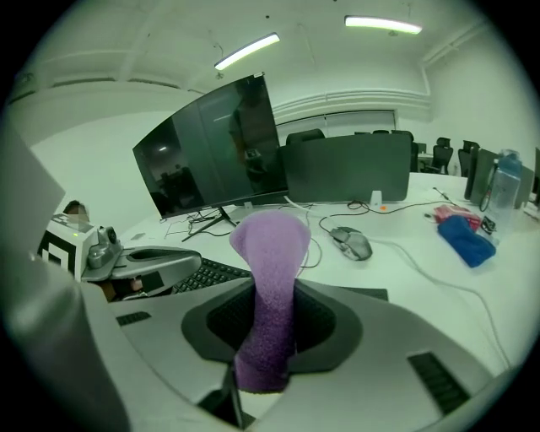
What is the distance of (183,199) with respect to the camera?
448mm

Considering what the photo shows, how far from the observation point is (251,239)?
0.109 metres

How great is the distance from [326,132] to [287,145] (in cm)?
345.3

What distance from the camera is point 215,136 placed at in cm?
32.7

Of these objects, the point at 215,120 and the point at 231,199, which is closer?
the point at 215,120

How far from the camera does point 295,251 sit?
0.335ft

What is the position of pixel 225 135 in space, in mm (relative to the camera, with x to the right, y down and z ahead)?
(-139, -238, 324)

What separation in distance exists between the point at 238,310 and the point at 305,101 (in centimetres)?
350.7

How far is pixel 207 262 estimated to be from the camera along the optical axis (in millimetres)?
289

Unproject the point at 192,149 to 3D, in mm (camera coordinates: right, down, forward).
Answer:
(-264, -219, 350)

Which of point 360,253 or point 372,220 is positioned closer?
point 360,253

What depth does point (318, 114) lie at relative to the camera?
2563 mm

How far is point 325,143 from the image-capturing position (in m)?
0.378

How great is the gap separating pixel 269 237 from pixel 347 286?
19.6 centimetres

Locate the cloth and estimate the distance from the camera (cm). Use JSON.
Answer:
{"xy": [270, 253], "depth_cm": 9.7}

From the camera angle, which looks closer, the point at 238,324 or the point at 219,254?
the point at 238,324

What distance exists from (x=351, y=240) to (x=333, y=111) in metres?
3.584

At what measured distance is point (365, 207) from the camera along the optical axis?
40.6 cm
